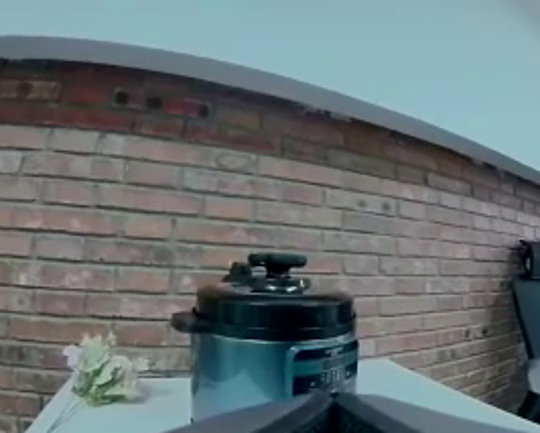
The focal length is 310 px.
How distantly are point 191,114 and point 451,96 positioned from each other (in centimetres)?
75.0

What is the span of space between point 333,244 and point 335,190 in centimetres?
15.0

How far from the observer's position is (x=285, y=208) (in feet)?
2.522

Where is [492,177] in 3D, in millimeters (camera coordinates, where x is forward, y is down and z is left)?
(1022, -173, -877)

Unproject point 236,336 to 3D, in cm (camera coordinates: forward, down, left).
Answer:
(34.7, 14.0, 4.2)

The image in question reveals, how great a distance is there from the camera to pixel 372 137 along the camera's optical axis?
2.858 feet

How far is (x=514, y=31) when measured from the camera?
1012mm

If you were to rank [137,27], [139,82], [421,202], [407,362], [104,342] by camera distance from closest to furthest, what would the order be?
[104,342]
[137,27]
[139,82]
[407,362]
[421,202]

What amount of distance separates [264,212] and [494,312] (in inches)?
38.20

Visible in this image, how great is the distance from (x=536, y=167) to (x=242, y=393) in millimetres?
1301

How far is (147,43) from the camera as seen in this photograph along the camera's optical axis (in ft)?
1.918

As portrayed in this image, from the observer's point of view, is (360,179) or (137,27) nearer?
(137,27)

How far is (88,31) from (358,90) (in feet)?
2.000

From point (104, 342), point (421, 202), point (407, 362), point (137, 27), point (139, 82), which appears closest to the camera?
point (104, 342)

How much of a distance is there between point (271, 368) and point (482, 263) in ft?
3.290

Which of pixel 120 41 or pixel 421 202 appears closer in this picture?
pixel 120 41

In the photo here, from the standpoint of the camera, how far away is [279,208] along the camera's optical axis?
76.4cm

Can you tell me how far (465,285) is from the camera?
0.915 m

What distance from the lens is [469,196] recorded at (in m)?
0.969

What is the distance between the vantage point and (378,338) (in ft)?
2.605

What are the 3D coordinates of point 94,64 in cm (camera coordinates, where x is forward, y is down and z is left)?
(68.2, -36.7, 43.2)

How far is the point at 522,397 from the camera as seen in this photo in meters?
0.964

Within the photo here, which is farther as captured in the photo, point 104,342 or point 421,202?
point 421,202
